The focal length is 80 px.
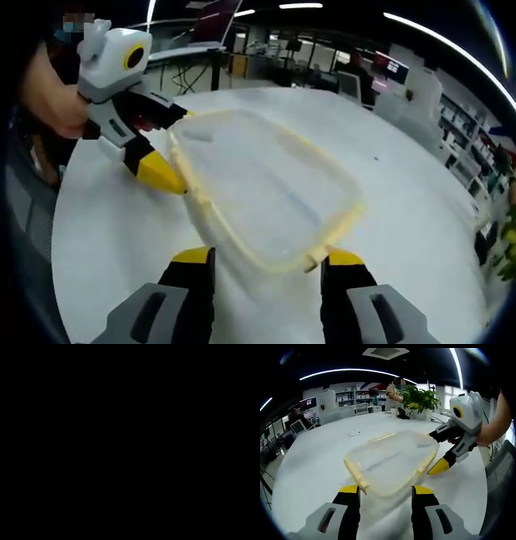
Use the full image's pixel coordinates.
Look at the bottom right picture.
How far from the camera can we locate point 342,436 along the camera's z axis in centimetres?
38.5

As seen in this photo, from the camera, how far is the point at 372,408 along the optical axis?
299.5 cm

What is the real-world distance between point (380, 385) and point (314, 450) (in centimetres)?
686.2

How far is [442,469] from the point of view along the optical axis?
0.436ft

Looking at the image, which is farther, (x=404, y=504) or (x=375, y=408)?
(x=375, y=408)

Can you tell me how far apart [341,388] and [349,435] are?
18.520ft

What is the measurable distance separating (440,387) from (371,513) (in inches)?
271.90

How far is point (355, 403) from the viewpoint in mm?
4709

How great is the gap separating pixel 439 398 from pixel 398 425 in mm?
511

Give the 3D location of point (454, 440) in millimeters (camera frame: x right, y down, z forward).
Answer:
(186, -18, 176)

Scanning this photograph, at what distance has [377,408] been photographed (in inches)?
123.06

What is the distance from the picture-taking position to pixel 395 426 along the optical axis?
0.493 meters

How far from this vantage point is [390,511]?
0.112m

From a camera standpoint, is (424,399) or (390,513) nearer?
(390,513)

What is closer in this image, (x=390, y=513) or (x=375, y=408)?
(x=390, y=513)

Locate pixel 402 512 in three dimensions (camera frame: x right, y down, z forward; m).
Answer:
(0.027, 0.109, 0.108)

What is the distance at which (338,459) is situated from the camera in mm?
231
